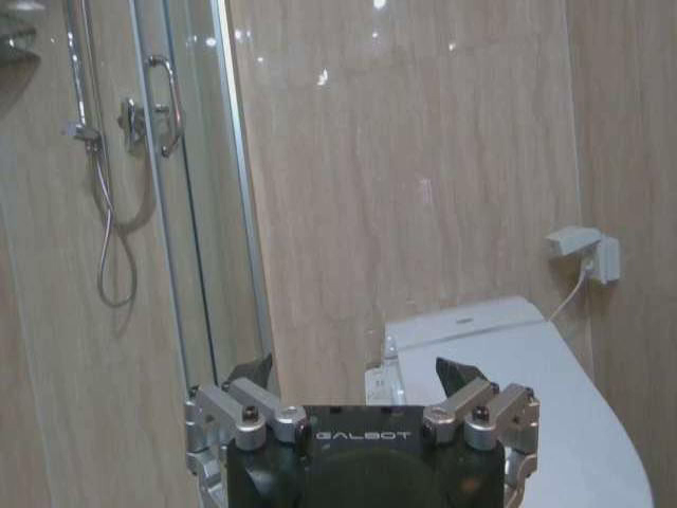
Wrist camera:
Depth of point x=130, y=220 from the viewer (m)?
Somewhere near 1.22 meters.
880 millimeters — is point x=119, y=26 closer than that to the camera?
no
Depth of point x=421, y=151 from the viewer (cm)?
It's about 115 centimeters away.
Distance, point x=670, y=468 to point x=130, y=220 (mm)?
~1729 millimeters
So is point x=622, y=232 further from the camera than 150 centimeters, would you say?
no
